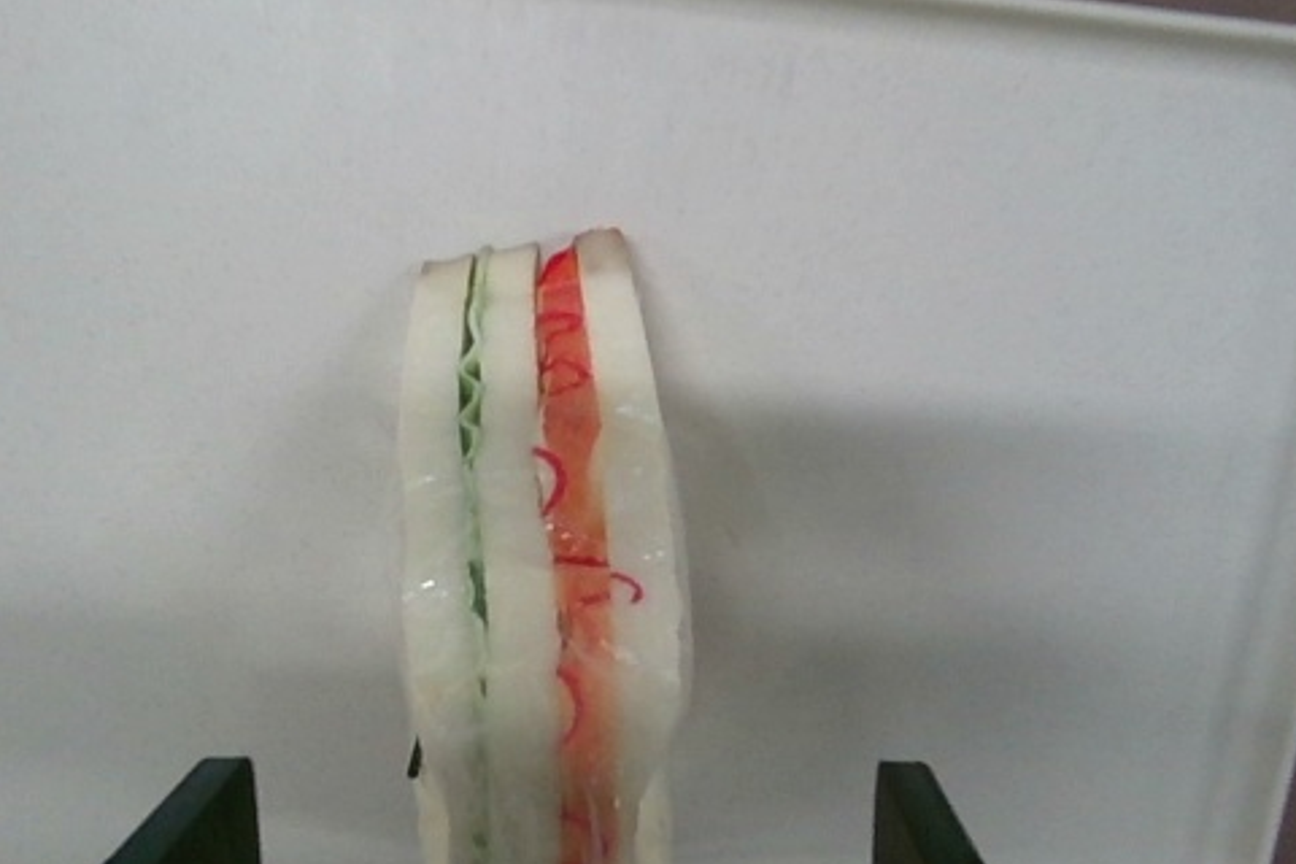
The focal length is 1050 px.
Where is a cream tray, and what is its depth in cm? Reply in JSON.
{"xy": [109, 319], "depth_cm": 23.5}
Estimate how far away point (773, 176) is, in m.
0.24
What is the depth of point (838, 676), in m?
0.26
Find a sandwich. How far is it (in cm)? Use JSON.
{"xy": [541, 643], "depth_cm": 18.1}
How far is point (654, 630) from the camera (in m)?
0.19
